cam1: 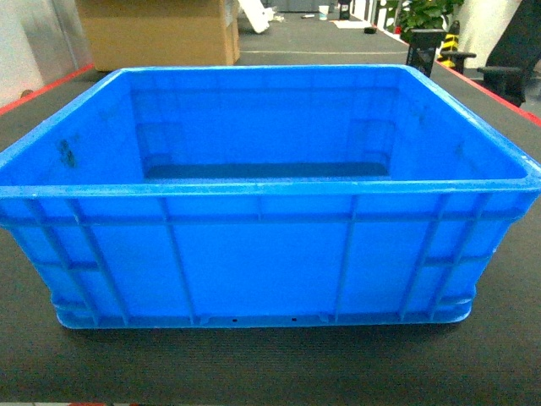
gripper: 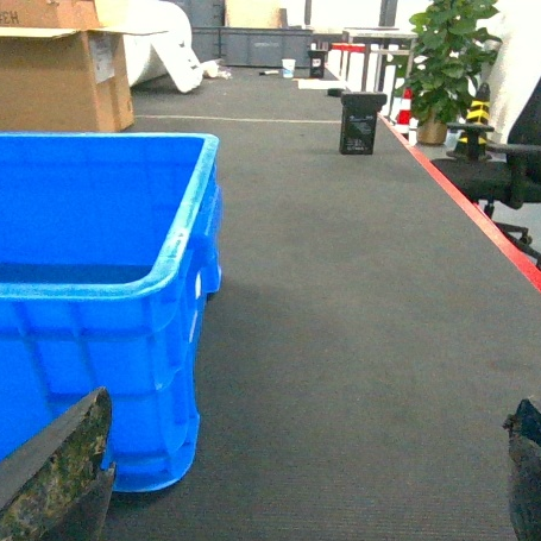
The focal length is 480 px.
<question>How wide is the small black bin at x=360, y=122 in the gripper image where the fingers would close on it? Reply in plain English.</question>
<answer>It's about 0.079 m across.</answer>
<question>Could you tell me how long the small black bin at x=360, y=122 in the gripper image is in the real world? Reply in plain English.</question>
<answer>Maybe 0.139 m.</answer>
